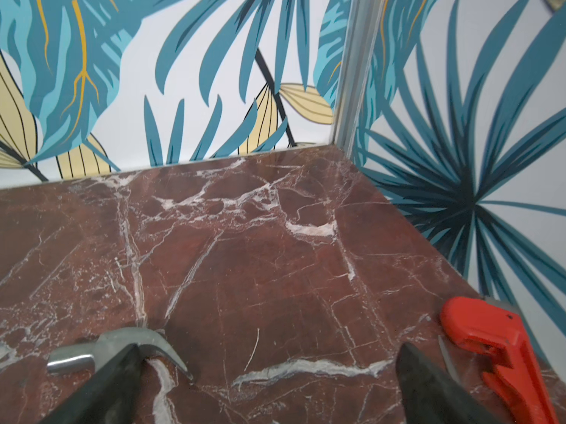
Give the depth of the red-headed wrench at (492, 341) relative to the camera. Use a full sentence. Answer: The camera sees the red-headed wrench at (492, 341) at a depth of 0.213 meters.
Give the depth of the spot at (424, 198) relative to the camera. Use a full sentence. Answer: The camera sees the spot at (424, 198) at a depth of 0.373 meters.
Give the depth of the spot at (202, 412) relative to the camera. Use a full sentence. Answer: The camera sees the spot at (202, 412) at a depth of 0.182 meters.
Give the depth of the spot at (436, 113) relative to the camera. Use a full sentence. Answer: The camera sees the spot at (436, 113) at a depth of 0.333 meters.
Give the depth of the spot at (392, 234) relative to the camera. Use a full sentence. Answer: The camera sees the spot at (392, 234) at a depth of 0.326 meters.
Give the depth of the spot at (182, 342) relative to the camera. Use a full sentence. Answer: The camera sees the spot at (182, 342) at a depth of 0.216 meters.
